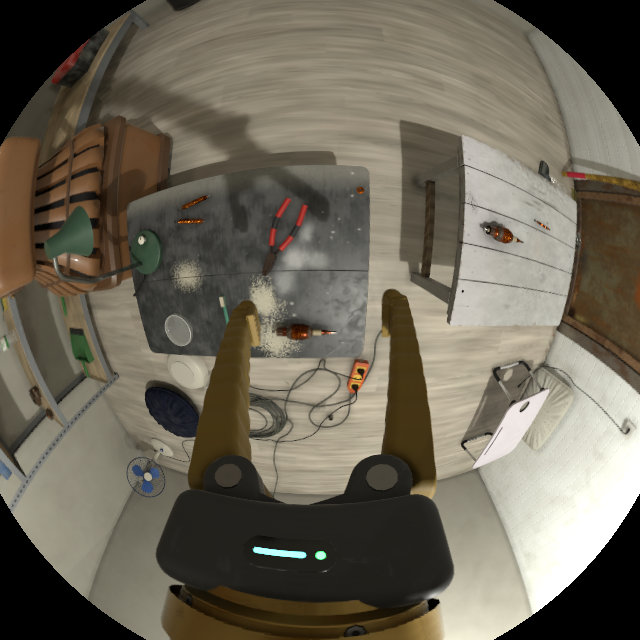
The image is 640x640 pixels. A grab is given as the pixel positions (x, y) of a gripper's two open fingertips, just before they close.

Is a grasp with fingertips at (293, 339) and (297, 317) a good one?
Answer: Yes

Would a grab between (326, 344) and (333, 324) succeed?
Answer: No

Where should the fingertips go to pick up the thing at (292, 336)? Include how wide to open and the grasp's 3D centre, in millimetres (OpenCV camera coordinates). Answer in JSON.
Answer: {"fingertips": [[302, 314], [307, 341]], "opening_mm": 71, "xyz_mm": [-37, 21, 523]}

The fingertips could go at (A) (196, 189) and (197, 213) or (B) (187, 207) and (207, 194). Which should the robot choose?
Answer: A

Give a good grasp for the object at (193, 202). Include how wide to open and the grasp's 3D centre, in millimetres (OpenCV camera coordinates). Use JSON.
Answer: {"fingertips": [[189, 193], [195, 213]], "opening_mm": 54, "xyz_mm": [-304, -278, 410]}

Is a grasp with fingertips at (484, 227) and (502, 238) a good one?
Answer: No

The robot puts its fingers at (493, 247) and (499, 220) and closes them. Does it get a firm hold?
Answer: Yes

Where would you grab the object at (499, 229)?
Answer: [[499, 246], [502, 224]]

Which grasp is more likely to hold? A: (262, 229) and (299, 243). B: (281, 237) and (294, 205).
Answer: A

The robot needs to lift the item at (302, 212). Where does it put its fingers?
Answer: [[265, 233], [300, 238]]

